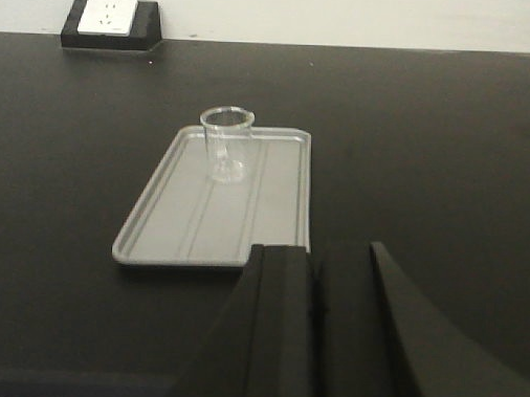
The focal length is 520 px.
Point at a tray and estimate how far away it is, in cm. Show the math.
Position in the image: (190, 220)
Edges: (141, 194), (308, 198)
Size in pixels = sqrt((308 - 141)^2 + (198 - 194)^2) = 167 px
Actual size: about 14.9 cm
Distance = focal length * actual size / size in pixels = 520 * 14.9 / 167 = 46.4 cm
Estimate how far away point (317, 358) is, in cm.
8.7
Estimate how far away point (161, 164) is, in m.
0.514
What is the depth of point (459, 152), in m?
0.590
